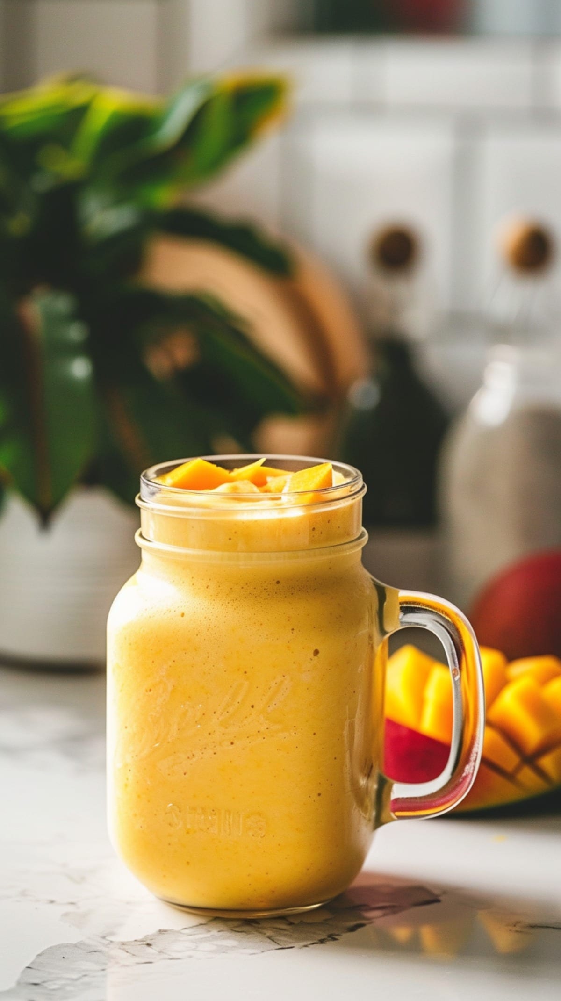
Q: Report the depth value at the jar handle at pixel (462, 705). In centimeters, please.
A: 57.1 centimeters or so.
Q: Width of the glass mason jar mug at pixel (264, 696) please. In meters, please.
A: Just about 0.108 meters.
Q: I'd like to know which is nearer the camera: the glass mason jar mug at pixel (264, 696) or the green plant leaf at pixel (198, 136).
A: The glass mason jar mug is closer to the camera.
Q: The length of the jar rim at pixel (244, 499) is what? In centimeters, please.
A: That's around 6.5 centimeters.
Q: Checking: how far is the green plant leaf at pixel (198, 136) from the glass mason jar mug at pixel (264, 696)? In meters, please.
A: About 0.376 meters.
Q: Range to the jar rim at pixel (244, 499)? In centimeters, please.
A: Approximately 54.0 centimeters.
